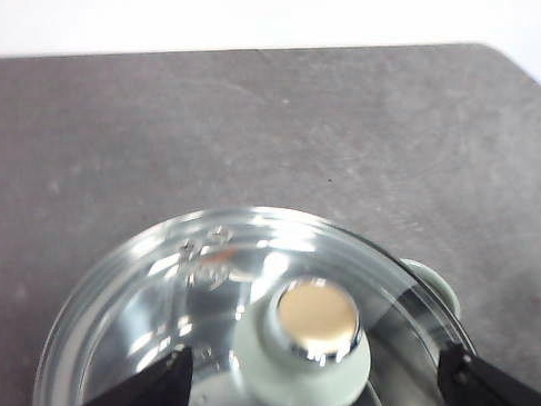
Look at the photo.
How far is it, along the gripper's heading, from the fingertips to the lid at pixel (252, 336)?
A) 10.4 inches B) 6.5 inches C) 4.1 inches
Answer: C)
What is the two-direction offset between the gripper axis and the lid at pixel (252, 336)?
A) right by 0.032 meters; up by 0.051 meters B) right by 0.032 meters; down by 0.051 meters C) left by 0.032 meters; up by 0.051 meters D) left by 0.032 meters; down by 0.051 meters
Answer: D)
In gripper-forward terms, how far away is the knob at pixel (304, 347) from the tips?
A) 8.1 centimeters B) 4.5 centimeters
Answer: A)
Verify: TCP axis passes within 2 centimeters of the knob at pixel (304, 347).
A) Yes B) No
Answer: B)
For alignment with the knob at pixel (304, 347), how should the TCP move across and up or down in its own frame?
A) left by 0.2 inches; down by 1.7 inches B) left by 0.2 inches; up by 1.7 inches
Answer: A)
